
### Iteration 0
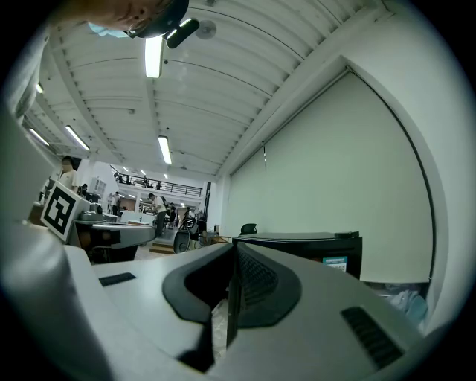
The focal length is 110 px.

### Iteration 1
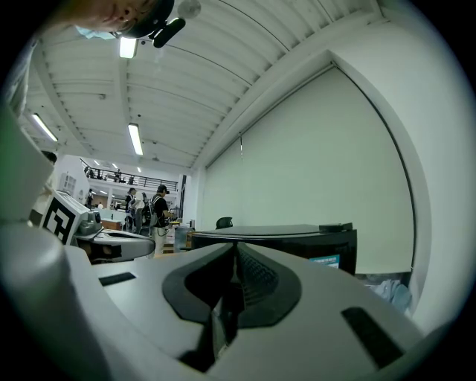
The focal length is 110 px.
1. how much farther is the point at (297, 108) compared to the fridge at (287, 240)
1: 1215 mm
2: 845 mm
2
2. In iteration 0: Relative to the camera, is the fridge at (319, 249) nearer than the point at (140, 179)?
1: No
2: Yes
2
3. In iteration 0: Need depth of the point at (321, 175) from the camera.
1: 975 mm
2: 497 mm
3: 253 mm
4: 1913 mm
1
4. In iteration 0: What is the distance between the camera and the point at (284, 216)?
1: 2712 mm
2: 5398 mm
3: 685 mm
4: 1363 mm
4
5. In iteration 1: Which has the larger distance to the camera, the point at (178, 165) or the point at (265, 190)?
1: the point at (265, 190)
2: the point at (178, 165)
2
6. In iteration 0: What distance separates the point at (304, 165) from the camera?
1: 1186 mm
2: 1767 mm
1
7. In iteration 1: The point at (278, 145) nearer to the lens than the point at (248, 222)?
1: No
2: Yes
2
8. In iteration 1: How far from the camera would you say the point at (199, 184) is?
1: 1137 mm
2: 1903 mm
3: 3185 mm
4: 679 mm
3
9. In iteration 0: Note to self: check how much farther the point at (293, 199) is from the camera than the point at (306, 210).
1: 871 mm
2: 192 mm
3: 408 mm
2
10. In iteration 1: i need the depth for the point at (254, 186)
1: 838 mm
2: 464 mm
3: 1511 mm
3
